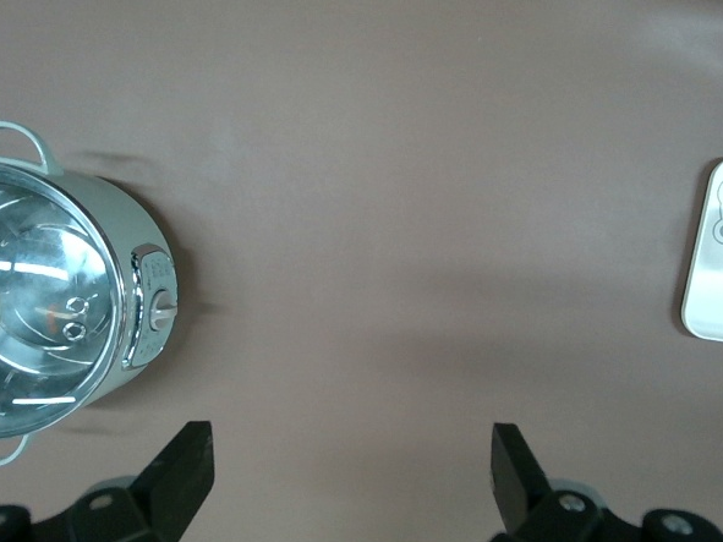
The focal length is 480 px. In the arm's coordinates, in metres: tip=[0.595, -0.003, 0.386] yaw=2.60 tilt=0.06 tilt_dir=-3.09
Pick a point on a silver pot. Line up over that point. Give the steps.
Silver pot: pixel (82, 279)
Going straight down, the gripper lands at: (356, 306)
Offset right in the picture ≈ -0.284 m
Offset up in the picture ≈ 0.041 m
Picture right, in the arm's axes = (cos(yaw), sin(yaw)) = (cos(2.60), sin(2.60)) = (-0.857, 0.516)
Picture up, in the arm's axes = (-sin(yaw), cos(yaw)) = (-0.516, -0.857)
Move = offset right * picture right + offset up * picture up = -0.284 * (-0.857, 0.516) + 0.041 * (-0.516, -0.857) = (0.222, -0.182) m
Target = tip + move = (0.595, -0.003) + (0.222, -0.182) = (0.817, -0.185) m
Length of the move = sqrt(0.222^2 + (-0.182)^2) = 0.287 m
Lined up before moving (within 0.02 m)? 0.287 >= 0.02, so no
